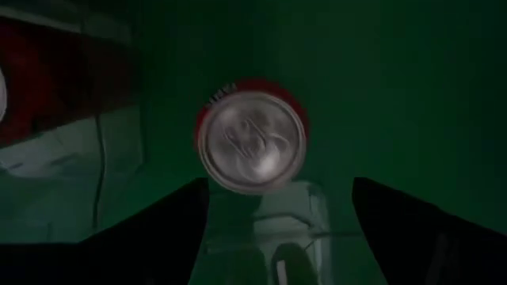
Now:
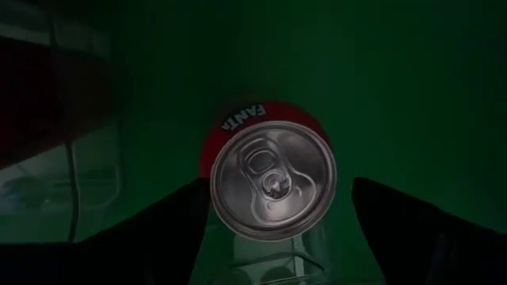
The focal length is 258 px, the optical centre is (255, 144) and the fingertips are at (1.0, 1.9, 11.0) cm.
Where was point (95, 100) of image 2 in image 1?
[119, 81]
